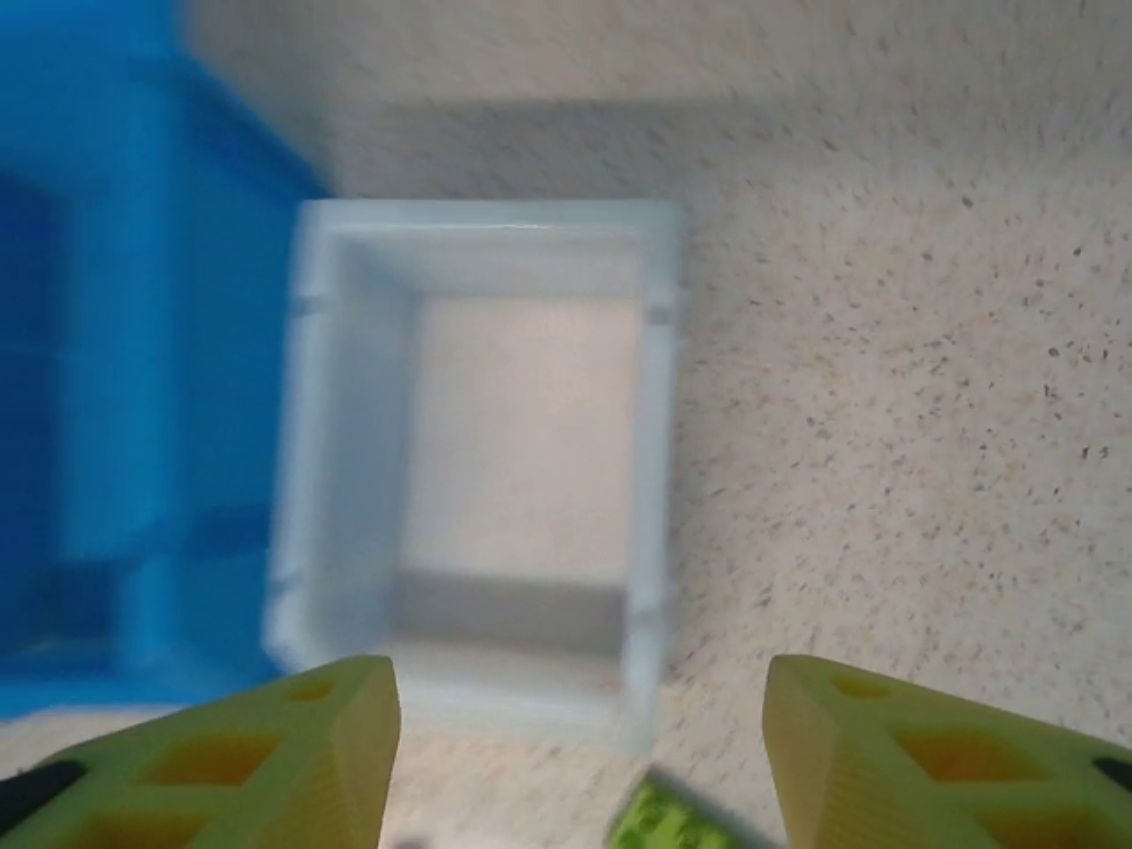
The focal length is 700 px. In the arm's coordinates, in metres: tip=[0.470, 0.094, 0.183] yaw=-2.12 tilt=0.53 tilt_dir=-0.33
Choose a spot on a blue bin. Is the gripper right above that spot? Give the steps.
Blue bin: pixel (151, 198)
Spot straight below the gripper: (625, 571)
Error right in the picture ~ -0.131 m
Error up in the picture ~ 0.109 m
Picture right, in the arm's axes = (cos(yaw), sin(yaw)) = (cos(-2.12), sin(-2.12)) = (-0.522, -0.853)
Picture up, in the arm's axes = (-sin(yaw), cos(yaw)) = (0.853, -0.522)
Move = error right * picture right + error up * picture up = -0.131 * (-0.522, -0.853) + 0.109 * (0.853, -0.522) = (0.161, 0.055) m
New position = tip + move = (0.470, 0.094) + (0.161, 0.055) = (0.631, 0.149) m
Length of the move = sqrt(0.161**2 + 0.055**2) = 0.170 m
Lined up (within 0.02 m)? 0.170 >= 0.02, so no
